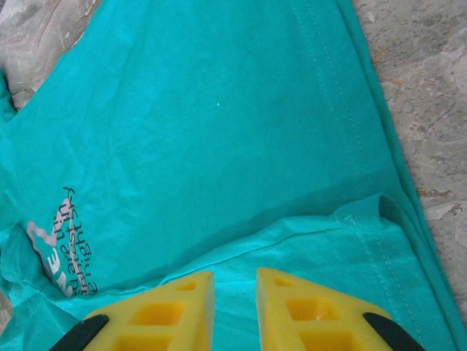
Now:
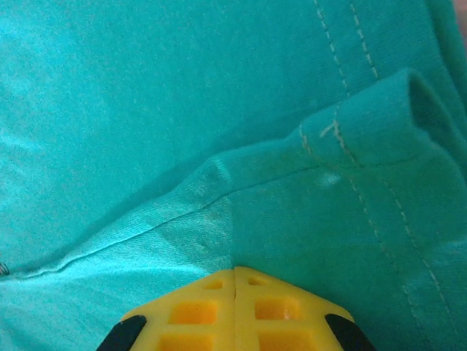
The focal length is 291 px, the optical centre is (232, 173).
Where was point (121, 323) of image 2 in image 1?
on the gripper
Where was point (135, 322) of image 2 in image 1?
on the gripper
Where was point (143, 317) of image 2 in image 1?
on the gripper
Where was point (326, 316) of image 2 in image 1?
on the gripper
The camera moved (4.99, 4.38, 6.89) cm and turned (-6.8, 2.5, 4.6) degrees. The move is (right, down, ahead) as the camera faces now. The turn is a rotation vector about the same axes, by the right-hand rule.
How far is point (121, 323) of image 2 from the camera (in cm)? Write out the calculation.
In image 1: it moves with the camera, so can't triangulate
Depth by eye ≈ 6.2 cm
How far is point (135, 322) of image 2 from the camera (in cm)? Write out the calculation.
In image 1: it moves with the camera, so can't triangulate
Depth by eye ≈ 6.2 cm
